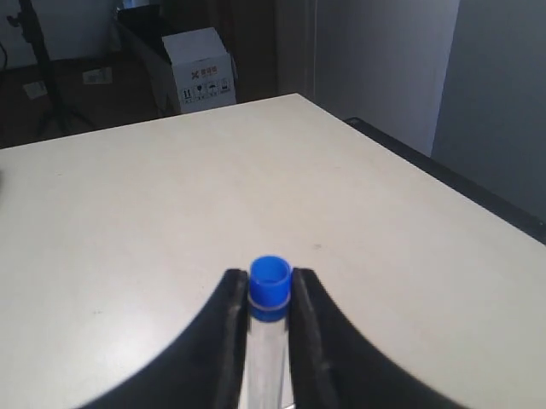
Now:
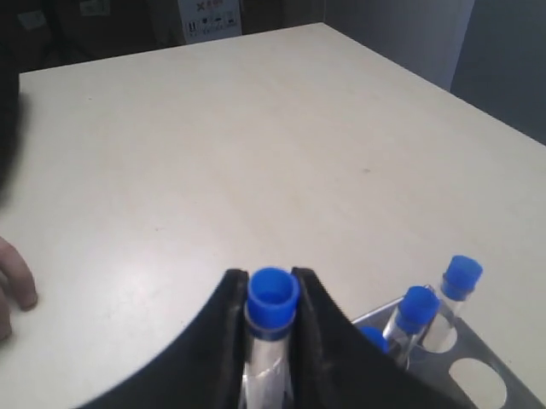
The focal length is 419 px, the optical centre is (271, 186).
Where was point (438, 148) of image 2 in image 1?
[392, 222]
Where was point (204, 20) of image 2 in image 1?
[199, 88]
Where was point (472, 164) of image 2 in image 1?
[424, 239]
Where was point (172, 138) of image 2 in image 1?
[132, 213]
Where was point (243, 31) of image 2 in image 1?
[236, 98]
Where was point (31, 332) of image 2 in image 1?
out of view
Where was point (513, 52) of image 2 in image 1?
[485, 119]
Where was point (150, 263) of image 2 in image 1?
[83, 350]
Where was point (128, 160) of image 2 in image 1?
[84, 237]
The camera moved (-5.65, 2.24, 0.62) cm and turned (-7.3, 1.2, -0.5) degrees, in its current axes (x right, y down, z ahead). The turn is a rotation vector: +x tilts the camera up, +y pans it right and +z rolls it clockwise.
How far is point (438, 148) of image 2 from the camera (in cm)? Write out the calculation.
Match in image 1: (392, 222)
Lens distortion: small
With the camera's turn undone = (392, 222) rotated by (7.3, -1.2, 0.5) degrees = (382, 169)
Disparity in x = 382 - 438 = -56 px
Pixels from centre = 382 - 271 = 111 px
Depth = (focal length * move right - pixels from centre * move ahead) / disparity = (419 * (-5.65) - 111 * 0.62) / (-56) = (-2367.35 - 68.82) / (-56) = -2436.17 / (-56) = 43.5 cm
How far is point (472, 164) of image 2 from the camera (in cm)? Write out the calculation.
Match in image 1: (424, 239)
Lens distortion: small
With the camera's turn undone = (424, 239) rotated by (7.3, -1.2, 0.5) degrees = (413, 186)
Disparity in x = 413 - 472 = -59 px
Pixels from centre = 413 - 271 = 142 px
Depth = (focal length * move right - pixels from centre * move ahead) / disparity = (419 * (-5.65) - 142 * 0.62) / (-59) = (-2367.35 - 88.04) / (-59) = -2455.39 / (-59) = 41.6 cm
